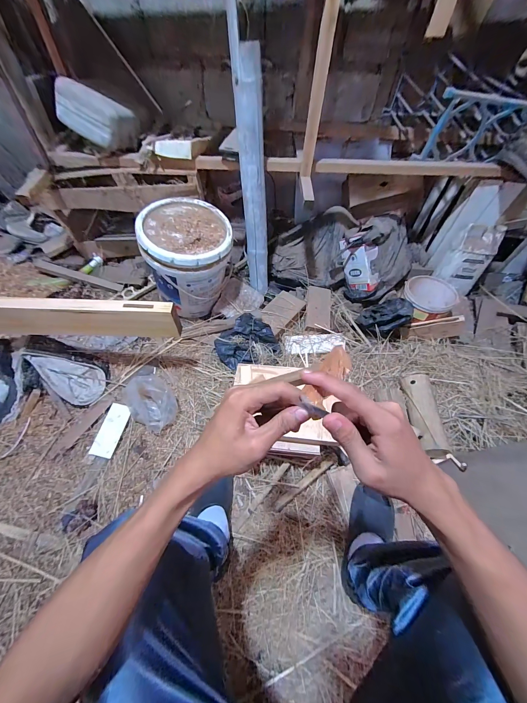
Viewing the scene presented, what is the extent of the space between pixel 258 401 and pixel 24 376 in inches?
36.16

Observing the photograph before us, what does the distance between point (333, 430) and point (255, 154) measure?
85.6 cm

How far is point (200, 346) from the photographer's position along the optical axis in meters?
1.01

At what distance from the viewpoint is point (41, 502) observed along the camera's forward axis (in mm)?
700

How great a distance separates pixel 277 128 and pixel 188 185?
1.939ft

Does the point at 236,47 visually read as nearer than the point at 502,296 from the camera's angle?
Yes

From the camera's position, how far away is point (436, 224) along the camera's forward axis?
109.4 cm

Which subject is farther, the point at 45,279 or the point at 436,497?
the point at 45,279

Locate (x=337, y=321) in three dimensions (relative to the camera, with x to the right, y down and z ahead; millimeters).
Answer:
(306, -123, 1097)

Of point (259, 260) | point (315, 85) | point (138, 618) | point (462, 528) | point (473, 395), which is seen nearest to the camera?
point (462, 528)

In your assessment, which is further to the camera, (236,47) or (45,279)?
(45,279)

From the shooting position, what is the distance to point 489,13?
0.90 metres

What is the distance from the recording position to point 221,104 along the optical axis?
1.13 metres

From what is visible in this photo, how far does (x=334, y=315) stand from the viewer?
111.6 cm

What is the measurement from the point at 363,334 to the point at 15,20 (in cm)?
154.1

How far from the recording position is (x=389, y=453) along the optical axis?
219 millimetres

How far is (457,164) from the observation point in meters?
0.89

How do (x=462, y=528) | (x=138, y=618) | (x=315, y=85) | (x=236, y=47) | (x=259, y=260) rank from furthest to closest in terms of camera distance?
(x=259, y=260), (x=315, y=85), (x=236, y=47), (x=138, y=618), (x=462, y=528)

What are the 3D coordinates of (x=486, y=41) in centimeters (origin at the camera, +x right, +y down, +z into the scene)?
(79.9, -110.9, 94.9)

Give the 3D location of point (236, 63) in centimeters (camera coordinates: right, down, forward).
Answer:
(-6.7, -70.4, 64.8)

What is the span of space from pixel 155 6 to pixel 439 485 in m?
1.55

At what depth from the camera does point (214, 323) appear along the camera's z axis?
3.373 feet

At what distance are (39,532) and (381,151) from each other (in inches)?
70.78
